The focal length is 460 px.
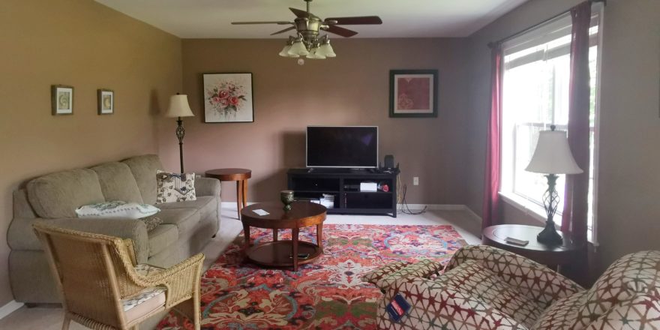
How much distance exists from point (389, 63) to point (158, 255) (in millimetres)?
4102

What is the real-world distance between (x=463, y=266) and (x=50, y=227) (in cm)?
213

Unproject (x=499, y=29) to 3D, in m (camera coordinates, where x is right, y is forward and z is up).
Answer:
(1.84, 5.03, 1.48)

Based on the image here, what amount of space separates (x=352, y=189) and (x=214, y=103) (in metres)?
2.28

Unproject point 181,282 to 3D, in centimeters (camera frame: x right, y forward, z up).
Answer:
(-81, 252, -64)

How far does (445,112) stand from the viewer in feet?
20.9

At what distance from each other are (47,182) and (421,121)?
15.0 feet

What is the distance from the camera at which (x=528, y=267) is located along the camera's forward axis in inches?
96.7

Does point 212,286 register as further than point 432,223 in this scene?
No

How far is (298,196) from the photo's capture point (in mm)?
6164

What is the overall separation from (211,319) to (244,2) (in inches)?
112

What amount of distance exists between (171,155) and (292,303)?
359 centimetres

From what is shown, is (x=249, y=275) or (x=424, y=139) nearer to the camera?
(x=249, y=275)

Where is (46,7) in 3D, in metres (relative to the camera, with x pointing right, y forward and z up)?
(-2.21, 3.61, 1.23)

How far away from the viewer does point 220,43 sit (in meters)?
6.38

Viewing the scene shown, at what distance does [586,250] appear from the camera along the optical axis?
291 centimetres

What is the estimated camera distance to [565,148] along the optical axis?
2834mm

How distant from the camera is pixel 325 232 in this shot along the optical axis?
515 centimetres

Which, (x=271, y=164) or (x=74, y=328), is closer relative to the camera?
(x=74, y=328)

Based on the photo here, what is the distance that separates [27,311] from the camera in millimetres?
3166

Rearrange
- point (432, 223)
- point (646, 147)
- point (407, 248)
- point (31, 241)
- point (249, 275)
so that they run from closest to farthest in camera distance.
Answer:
point (646, 147)
point (31, 241)
point (249, 275)
point (407, 248)
point (432, 223)

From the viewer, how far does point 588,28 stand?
3.08 metres

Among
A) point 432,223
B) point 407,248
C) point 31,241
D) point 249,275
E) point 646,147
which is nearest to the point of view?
point 646,147
